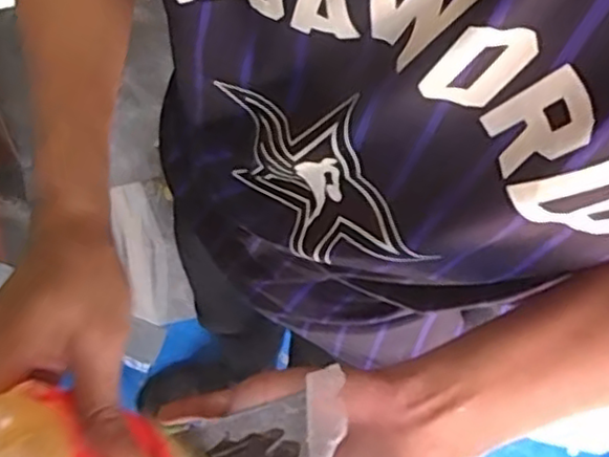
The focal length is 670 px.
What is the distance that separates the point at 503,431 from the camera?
1.264ft

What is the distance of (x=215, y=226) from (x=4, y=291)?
0.252 m

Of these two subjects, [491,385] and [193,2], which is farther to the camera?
[491,385]

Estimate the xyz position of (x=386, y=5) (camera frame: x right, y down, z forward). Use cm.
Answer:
(3.0, -8.7, 27.3)

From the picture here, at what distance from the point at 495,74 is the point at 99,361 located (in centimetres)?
20.5

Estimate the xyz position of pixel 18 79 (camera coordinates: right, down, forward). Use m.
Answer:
(-0.684, -0.361, 1.512)

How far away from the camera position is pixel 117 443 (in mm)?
292

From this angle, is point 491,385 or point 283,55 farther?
point 491,385

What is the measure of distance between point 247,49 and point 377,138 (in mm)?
82

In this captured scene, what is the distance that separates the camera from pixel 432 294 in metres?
0.454

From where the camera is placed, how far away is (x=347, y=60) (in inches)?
12.88

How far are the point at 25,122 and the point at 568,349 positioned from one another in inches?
55.38

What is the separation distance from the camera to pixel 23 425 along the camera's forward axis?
0.790 feet

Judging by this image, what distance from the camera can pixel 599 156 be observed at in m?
0.256

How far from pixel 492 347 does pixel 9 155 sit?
49.91 inches

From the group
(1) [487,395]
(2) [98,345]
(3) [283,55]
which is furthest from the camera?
(1) [487,395]

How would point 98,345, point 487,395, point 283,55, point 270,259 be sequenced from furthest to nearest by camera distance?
1. point 270,259
2. point 487,395
3. point 283,55
4. point 98,345

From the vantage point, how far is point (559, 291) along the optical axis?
0.398m

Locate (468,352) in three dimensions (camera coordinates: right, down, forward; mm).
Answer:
(86, 68, 398)

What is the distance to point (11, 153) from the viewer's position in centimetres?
139.5

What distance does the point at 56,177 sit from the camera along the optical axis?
0.344 meters

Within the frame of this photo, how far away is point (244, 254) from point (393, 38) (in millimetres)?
276

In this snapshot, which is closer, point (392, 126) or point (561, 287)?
point (392, 126)
